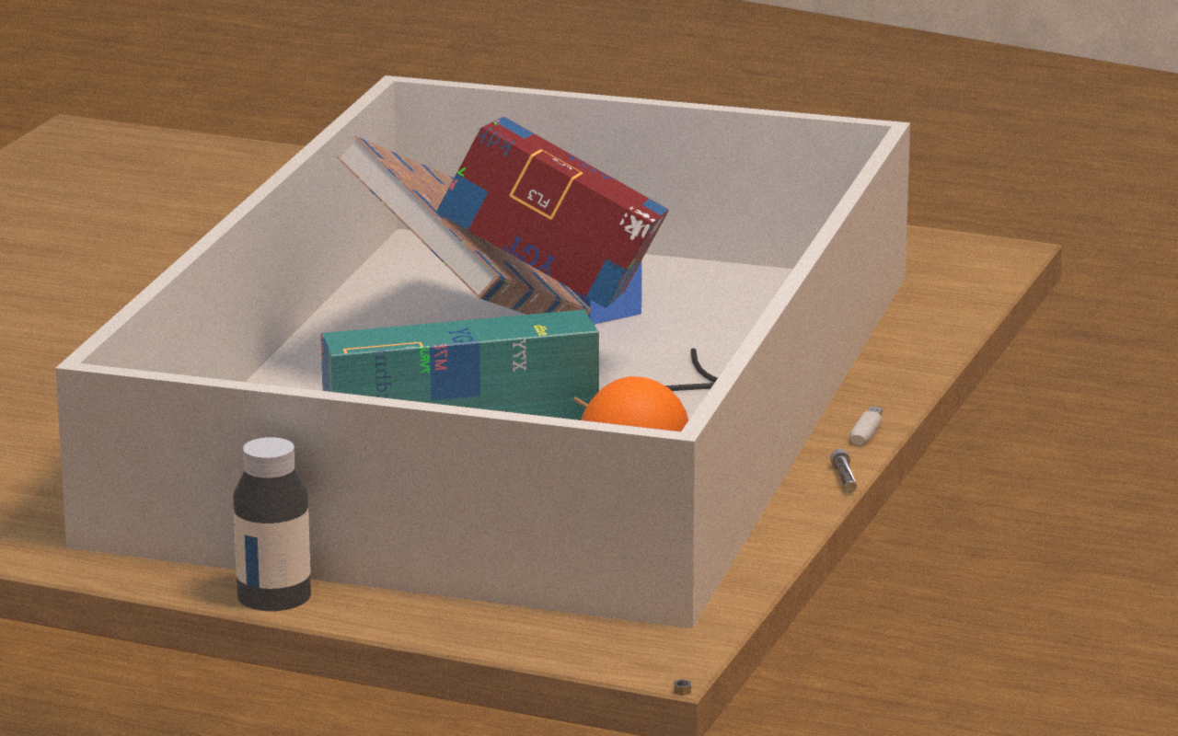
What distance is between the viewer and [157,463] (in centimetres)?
225.2

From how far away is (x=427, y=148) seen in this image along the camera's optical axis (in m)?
2.780

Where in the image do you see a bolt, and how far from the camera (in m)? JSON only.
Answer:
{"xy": [843, 468], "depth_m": 2.378}

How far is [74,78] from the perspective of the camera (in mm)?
5354

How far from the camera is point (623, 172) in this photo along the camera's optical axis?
274.1 centimetres

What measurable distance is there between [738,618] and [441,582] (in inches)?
7.08

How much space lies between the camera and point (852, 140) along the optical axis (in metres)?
2.680

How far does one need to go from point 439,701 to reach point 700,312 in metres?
1.000

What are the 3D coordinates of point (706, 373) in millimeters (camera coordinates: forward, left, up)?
(2535, -80, -3)

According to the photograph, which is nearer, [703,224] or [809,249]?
[809,249]

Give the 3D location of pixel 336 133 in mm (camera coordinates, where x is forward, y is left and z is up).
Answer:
(2656, 181, 167)

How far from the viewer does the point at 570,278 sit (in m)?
2.442

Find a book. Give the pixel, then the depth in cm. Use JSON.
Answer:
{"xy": [452, 240], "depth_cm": 243.6}

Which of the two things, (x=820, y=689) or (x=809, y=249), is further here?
(x=820, y=689)

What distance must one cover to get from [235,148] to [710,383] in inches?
24.82

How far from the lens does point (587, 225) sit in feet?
7.986

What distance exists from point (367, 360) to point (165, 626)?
0.746 ft

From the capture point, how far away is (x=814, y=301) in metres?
2.420

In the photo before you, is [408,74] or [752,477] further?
[408,74]
